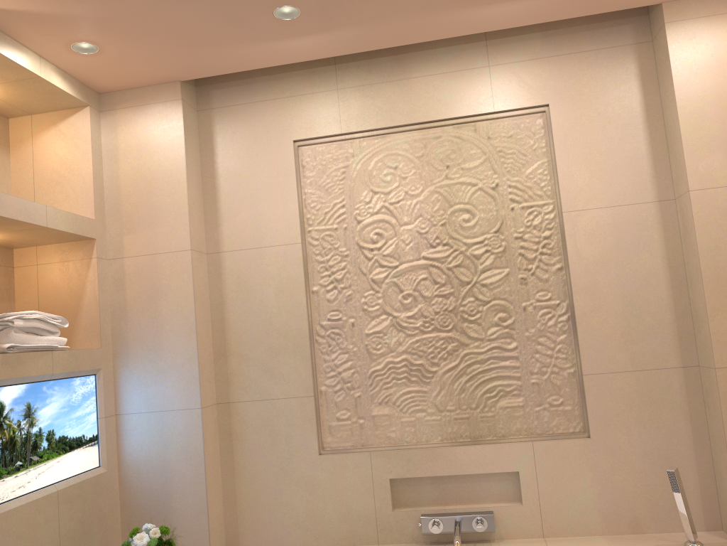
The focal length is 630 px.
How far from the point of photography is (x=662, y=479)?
7.73 feet

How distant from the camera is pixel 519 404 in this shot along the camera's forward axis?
248cm

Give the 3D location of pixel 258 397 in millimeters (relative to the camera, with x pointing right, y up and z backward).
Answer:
(-438, -518, -2633)

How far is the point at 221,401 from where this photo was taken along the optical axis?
105 inches

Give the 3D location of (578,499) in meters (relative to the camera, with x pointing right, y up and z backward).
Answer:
(0.82, -0.86, -2.40)

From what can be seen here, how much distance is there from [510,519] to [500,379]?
533mm

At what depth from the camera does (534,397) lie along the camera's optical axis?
2.48 metres

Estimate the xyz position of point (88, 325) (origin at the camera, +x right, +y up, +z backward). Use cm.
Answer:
(-111, -21, -254)

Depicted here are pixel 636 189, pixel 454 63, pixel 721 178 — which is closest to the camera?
pixel 721 178

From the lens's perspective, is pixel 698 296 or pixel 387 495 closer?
pixel 698 296

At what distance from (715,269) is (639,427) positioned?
2.13 ft

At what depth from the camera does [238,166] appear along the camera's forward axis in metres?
2.73

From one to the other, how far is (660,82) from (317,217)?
147cm

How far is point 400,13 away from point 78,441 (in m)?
1.96

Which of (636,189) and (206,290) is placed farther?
(206,290)

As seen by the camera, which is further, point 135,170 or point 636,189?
point 135,170

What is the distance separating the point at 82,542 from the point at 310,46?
2.03 m

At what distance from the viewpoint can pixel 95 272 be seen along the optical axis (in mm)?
2553

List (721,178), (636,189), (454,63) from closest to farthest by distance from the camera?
(721,178) < (636,189) < (454,63)

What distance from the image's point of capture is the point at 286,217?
2681 millimetres

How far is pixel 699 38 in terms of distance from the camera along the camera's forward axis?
2.32 meters

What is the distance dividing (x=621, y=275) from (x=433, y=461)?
103cm

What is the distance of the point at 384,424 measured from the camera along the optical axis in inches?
101
